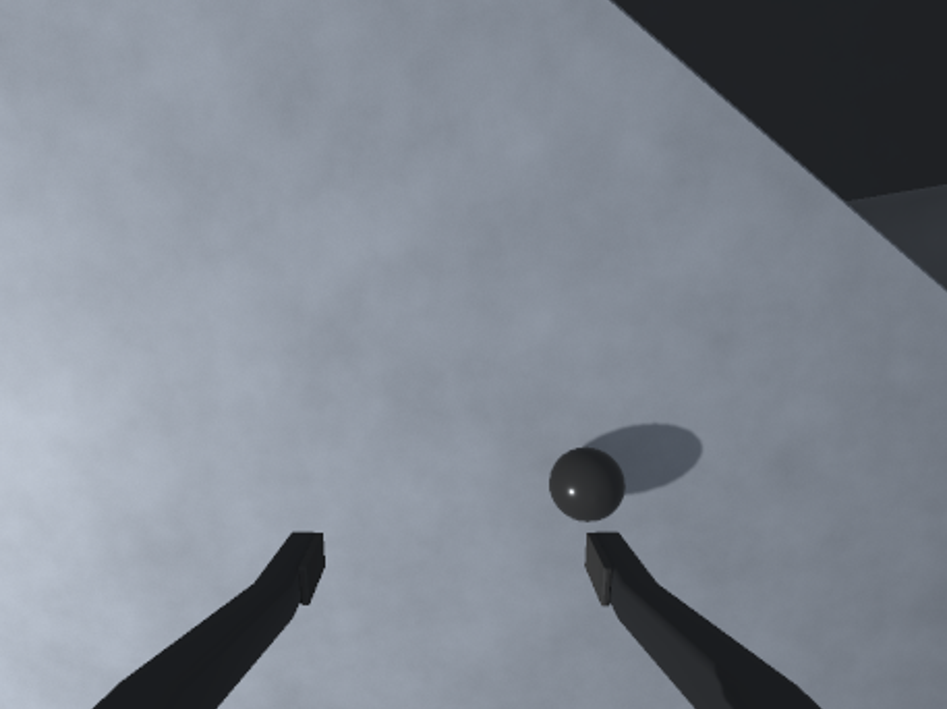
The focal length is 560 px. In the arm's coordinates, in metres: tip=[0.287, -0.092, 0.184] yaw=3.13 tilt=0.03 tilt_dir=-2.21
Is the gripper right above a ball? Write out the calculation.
Ball: pixel (587, 484)
Going straight down, the gripper lands at: (449, 405)
Error right in the picture ≈ 0.069 m
Error up in the picture ≈ -0.032 m
Picture right, in the arm's axes = (cos(yaw), sin(yaw)) = (cos(3.13), sin(3.13)) = (-1.000, 0.012)
Picture up, in the arm's axes = (-sin(yaw), cos(yaw)) = (-0.012, -1.000)
Move = error right × picture right + error up × picture up = 0.069 × (-1.000, 0.012) + (-0.032) × (-0.012, -1.000) = (-0.069, 0.033) m
New position = tip + move = (0.287, -0.092) + (-0.069, 0.033) = (0.218, -0.059) m
Distance to move = √((-0.069)² + 0.033²) = 0.076 m
Lined up (within 0.02 m)? 0.076 ≥ 0.02, so no
